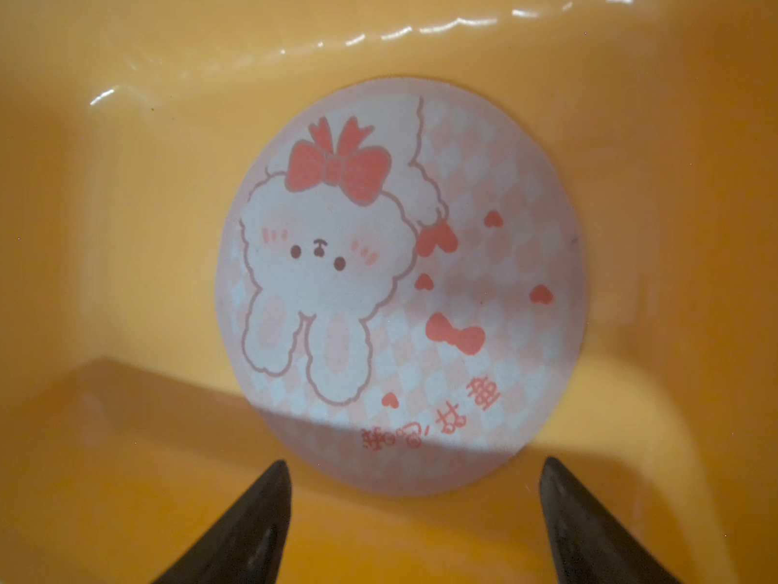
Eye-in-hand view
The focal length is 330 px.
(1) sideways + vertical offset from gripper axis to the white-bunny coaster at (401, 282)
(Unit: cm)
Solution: Aligning the claw with the white-bunny coaster at (401, 282) in the tool frame takes 1.0 cm left and 2.7 cm up.
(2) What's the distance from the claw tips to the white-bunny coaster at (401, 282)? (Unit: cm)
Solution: The fingertips are 7.4 cm from the white-bunny coaster at (401, 282).
